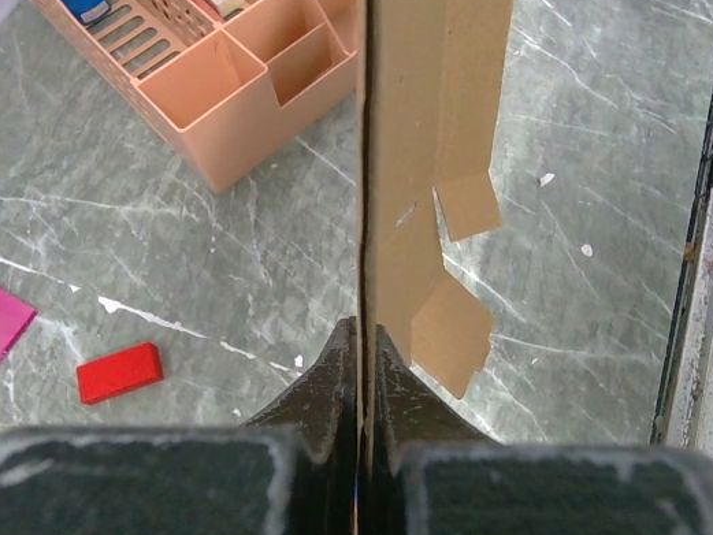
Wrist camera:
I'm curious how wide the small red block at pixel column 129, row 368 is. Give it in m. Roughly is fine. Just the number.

0.03

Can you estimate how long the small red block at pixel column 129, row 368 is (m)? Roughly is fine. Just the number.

0.06

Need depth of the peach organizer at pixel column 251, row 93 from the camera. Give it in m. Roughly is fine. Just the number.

0.41

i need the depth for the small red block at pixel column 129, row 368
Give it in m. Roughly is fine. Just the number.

0.40

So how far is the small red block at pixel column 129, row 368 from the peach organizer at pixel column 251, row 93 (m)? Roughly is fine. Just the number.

0.23

